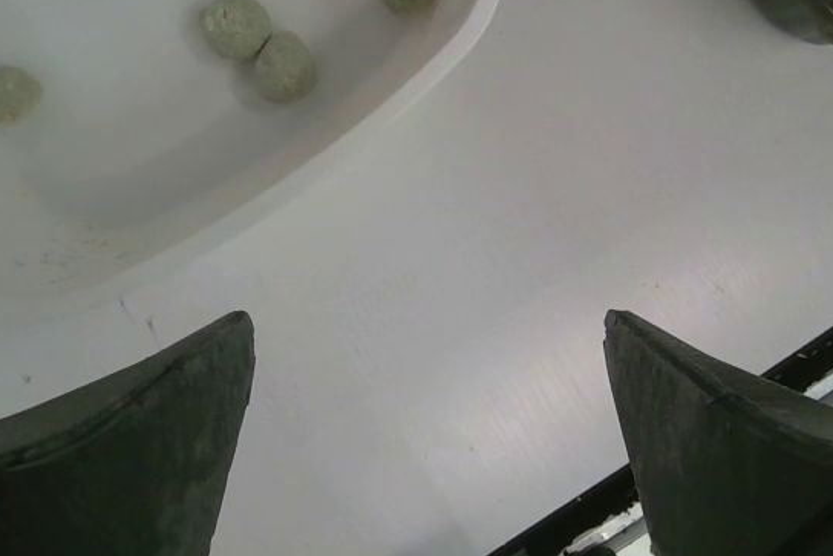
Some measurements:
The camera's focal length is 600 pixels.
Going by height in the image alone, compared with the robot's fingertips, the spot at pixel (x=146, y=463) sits lower.
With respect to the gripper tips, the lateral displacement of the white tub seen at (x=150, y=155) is 13.9 cm to the left.
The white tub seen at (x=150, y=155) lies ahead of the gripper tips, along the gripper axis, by 14.6 cm.
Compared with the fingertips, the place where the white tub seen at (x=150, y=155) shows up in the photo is higher.
